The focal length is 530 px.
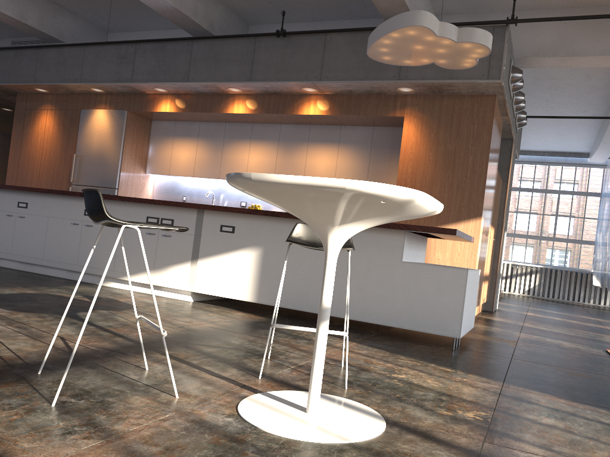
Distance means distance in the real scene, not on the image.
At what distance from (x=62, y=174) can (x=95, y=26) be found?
2.62 meters

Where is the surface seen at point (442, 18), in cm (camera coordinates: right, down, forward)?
(153, -297, 706)

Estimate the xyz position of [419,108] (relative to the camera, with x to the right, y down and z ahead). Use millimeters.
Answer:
(1141, -1630, 6536)

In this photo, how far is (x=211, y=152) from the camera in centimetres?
833

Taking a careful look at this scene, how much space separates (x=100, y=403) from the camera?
2.05 metres

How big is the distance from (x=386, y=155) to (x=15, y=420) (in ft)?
19.8

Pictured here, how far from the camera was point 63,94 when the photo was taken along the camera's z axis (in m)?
8.85

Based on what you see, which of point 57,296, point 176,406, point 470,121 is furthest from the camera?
point 470,121

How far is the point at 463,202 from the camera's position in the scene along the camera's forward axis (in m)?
6.27

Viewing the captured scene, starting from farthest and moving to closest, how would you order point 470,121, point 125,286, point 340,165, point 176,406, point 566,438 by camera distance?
1. point 340,165
2. point 470,121
3. point 125,286
4. point 566,438
5. point 176,406

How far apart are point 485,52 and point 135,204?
375cm

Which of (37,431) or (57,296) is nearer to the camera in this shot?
(37,431)

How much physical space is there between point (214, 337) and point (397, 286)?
5.19 feet

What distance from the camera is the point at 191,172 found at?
27.7 ft

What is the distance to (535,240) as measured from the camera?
14.6 metres

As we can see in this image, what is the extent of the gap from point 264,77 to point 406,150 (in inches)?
81.7

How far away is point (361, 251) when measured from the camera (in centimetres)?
451

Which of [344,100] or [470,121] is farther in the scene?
[344,100]

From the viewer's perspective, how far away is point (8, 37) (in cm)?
1022

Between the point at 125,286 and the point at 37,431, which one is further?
the point at 125,286

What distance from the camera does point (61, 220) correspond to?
583 cm

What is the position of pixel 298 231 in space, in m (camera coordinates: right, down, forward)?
(-0.17, -0.05, 3.08)

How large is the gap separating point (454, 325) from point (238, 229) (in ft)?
7.07
